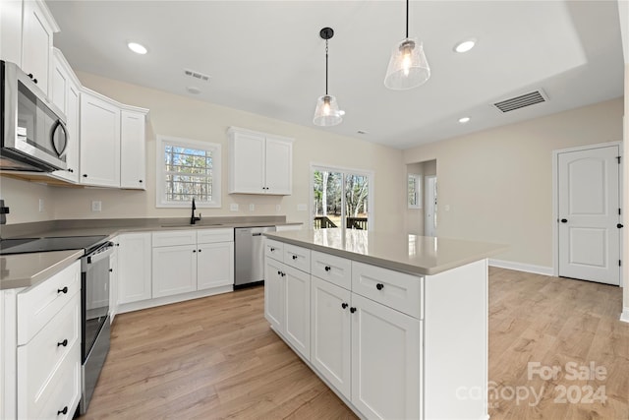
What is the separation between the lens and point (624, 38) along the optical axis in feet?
7.03

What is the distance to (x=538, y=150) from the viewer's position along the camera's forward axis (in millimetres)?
4270

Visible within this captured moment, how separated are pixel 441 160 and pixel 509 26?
3750 mm

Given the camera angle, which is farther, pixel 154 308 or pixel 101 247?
pixel 154 308

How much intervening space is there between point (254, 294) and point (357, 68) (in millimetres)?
3020

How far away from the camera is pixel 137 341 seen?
2.12 m

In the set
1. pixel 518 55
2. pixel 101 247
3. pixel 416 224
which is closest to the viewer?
pixel 101 247

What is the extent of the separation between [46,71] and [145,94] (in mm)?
1621

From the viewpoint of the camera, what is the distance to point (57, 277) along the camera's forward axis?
111 centimetres

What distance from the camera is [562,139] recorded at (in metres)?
4.02

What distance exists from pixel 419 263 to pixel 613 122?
4.86m

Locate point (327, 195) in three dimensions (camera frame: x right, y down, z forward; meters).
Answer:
(0.28, -0.32, 5.36)

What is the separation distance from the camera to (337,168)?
534cm

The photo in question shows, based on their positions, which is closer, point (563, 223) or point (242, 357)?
point (242, 357)

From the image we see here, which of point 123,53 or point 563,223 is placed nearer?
point 123,53

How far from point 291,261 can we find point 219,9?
208 centimetres

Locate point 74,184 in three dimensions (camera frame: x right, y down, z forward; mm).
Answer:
(-2438, -259, 2541)

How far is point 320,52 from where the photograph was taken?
253 centimetres

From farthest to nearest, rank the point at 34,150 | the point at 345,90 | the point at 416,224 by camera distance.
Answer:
the point at 416,224 → the point at 345,90 → the point at 34,150

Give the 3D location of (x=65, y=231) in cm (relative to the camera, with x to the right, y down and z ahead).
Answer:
(-251, 22, 253)

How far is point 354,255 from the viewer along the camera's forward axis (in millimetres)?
1286

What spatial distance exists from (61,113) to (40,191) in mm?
1254

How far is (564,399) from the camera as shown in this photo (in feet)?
4.91
